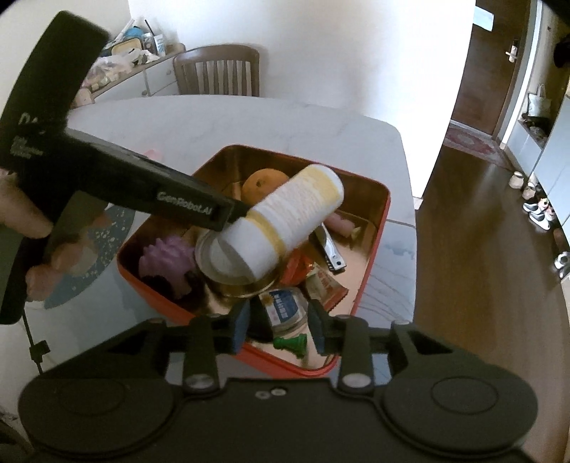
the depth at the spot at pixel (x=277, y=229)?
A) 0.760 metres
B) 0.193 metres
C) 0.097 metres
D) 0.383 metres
B
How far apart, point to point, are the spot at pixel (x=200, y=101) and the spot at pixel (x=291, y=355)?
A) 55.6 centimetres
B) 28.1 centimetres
A
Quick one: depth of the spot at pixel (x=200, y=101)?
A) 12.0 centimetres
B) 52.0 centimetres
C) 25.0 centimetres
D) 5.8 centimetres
B
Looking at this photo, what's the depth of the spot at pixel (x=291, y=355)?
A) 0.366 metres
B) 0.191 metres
B
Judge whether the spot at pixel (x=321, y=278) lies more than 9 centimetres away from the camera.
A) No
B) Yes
B
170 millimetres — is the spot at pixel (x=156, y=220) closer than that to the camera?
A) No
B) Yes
A
